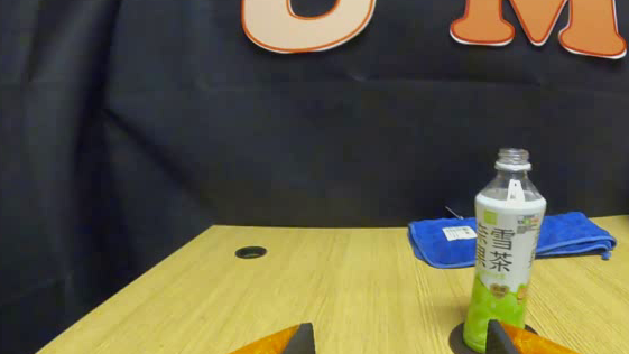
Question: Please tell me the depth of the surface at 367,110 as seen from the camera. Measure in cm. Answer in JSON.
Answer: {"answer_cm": 67}

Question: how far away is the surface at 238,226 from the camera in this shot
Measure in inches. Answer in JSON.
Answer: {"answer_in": 30}

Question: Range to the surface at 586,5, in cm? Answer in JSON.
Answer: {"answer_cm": 53}

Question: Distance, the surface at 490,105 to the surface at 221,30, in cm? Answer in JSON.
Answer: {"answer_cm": 58}

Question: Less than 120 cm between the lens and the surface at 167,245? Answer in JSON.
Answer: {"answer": true}

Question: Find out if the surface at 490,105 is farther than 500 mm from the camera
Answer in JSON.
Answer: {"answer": true}

